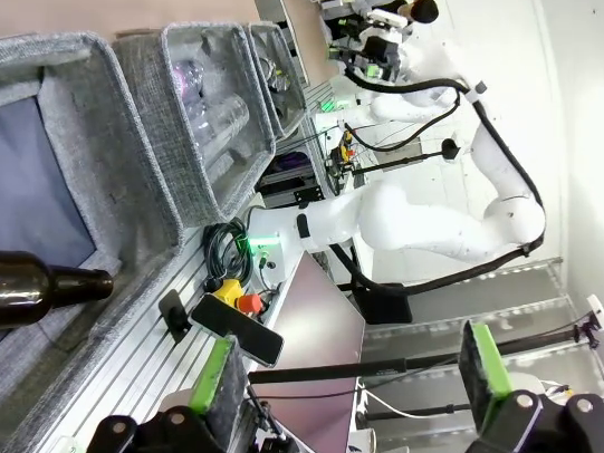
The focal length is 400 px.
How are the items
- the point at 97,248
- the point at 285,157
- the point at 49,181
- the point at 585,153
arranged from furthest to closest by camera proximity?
the point at 585,153 > the point at 285,157 > the point at 97,248 > the point at 49,181

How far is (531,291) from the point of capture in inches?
130.49

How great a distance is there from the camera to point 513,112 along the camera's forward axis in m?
3.060

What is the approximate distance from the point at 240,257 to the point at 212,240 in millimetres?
112

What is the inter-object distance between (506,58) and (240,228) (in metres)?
3.051

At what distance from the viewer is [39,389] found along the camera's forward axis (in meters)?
0.217

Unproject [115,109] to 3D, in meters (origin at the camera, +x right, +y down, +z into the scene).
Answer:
(-0.168, -0.107, 0.330)

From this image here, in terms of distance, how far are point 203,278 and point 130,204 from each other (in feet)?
1.438

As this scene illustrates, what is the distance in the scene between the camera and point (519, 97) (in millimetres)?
2989

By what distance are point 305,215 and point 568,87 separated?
289.1 centimetres

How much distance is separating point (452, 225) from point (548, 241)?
3270mm

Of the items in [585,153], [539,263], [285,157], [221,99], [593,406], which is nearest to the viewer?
[593,406]

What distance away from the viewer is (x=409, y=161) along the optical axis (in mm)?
2448

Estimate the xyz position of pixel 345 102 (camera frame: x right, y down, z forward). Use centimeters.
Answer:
(26.1, -73.6, 231.1)

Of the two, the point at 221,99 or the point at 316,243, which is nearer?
the point at 221,99

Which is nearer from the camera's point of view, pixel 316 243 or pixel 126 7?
pixel 126 7

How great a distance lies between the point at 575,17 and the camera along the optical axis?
7.000ft

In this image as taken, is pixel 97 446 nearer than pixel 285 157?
Yes

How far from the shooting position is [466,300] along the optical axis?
353.0cm

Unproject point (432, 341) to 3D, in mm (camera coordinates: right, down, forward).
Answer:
(1129, 987, 3262)

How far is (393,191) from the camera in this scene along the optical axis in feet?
2.875

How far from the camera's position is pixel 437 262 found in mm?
3866

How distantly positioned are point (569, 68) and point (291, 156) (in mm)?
2323
